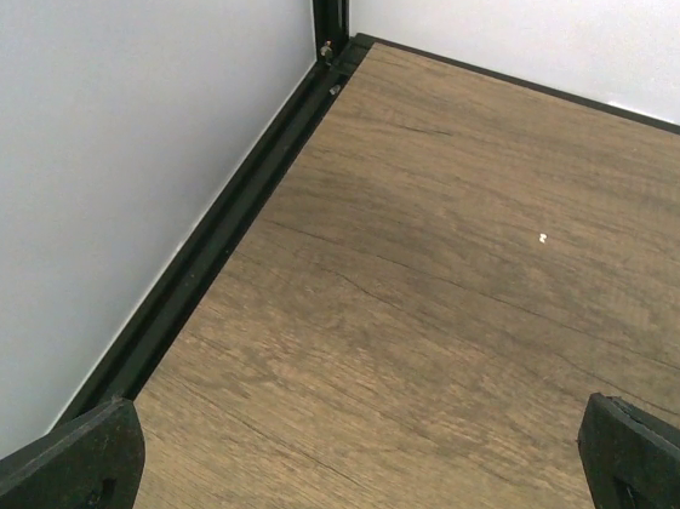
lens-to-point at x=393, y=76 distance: 0.462 m
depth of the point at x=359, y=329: 0.333 m
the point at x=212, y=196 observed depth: 0.445 m
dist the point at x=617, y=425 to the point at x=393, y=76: 0.433 m
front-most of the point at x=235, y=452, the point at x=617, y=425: The point at x=617, y=425
